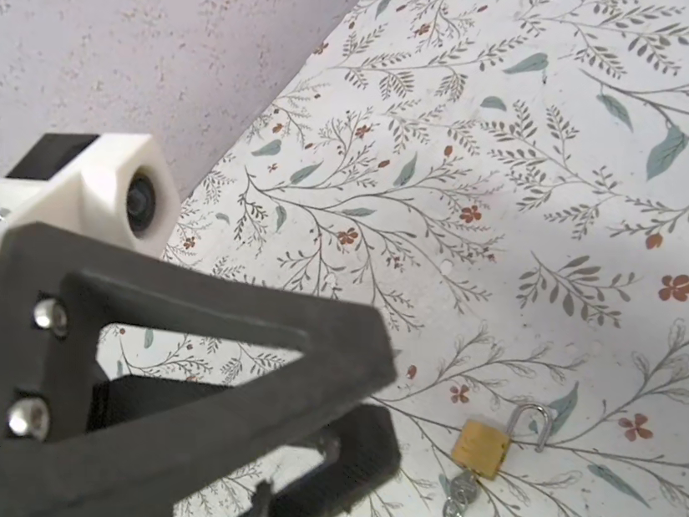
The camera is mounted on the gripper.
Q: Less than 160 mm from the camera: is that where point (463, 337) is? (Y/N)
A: N.
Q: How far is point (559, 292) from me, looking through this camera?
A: The camera is 363 mm from point (559, 292).
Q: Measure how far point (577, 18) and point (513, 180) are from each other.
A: I'd say 149 mm.
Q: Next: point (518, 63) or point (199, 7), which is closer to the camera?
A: It's point (518, 63).
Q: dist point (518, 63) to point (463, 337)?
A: They're about 227 mm apart.
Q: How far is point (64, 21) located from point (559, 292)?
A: Roughly 463 mm in a straight line.
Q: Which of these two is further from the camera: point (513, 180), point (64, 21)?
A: Point (64, 21) is further.
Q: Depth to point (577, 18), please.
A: Depth: 488 mm.
